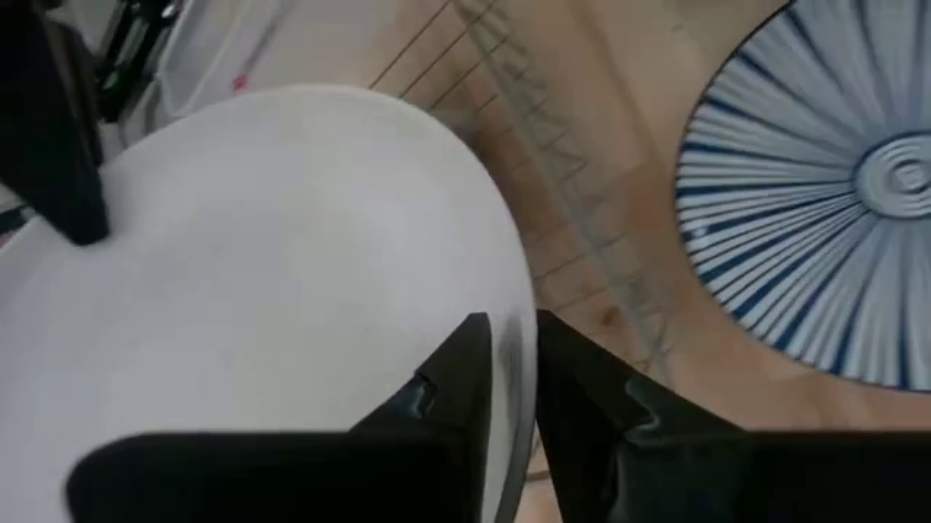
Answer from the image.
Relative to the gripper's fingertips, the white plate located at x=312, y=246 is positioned 6.1 centimetres to the left, 0.6 centimetres up and 5.2 centimetres forward.
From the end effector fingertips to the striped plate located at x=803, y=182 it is 25.1 centimetres.
